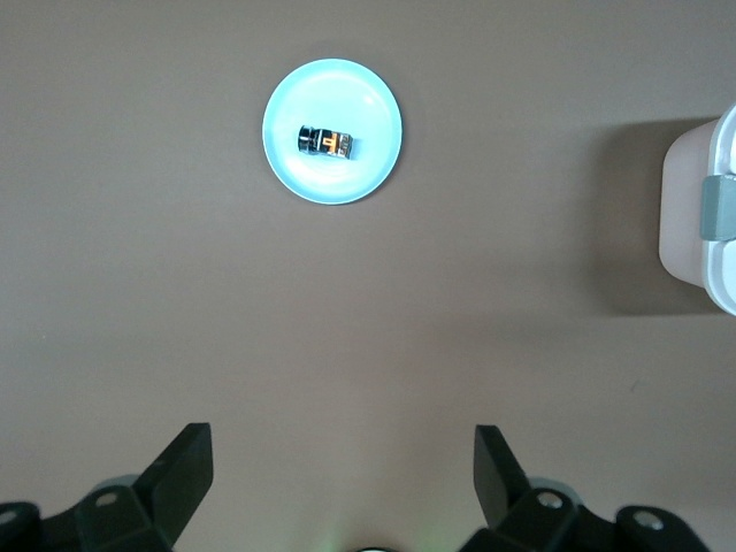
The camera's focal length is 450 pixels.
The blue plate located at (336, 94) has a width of 19 centimetres.
